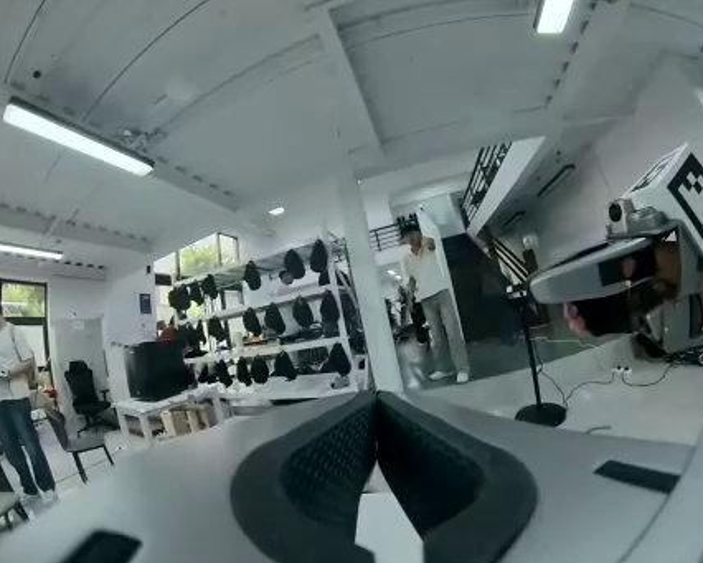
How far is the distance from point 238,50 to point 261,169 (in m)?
1.48

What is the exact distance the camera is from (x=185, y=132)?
5.926ft

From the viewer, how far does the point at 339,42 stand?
112.2 cm

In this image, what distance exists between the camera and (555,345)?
2356 millimetres

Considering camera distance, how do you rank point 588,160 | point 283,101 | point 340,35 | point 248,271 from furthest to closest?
point 588,160, point 248,271, point 283,101, point 340,35

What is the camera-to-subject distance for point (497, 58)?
1440mm

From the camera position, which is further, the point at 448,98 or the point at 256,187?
the point at 256,187

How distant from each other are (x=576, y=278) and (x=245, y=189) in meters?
3.44

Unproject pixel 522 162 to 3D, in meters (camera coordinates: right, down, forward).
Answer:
(2.566, -1.785, 3.027)

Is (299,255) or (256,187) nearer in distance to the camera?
(299,255)

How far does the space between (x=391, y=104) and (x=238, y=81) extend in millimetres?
1347

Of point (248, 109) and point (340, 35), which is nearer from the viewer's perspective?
point (340, 35)

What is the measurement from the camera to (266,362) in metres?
2.20

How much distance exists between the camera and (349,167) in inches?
102.92

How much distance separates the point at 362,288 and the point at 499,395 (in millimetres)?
1772

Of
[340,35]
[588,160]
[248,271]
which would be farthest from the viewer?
[588,160]

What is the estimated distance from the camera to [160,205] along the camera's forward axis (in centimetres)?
277.1

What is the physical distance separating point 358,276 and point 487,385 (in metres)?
1.72

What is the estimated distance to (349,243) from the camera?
2.58 meters

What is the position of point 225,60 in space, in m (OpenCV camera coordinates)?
(-0.895, -1.478, 1.251)

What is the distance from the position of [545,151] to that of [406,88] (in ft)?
7.58

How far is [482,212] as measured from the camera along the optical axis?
5739 mm

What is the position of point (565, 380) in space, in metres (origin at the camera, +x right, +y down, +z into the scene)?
(2.107, 1.038, 1.921)
